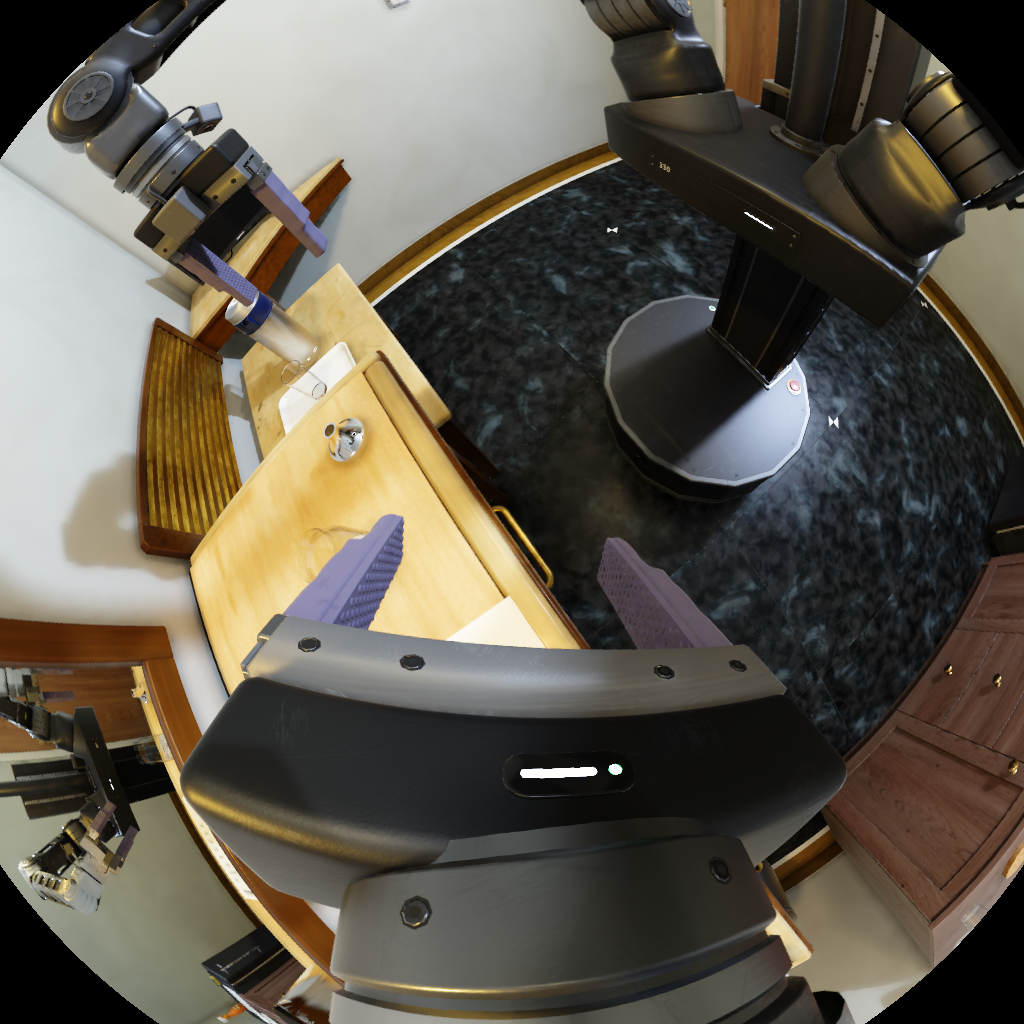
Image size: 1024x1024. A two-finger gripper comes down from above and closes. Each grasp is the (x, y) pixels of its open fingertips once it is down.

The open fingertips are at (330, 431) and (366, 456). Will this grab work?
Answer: Yes

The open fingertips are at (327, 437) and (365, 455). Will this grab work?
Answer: Yes

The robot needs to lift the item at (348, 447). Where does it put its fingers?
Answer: [[339, 412], [348, 468]]

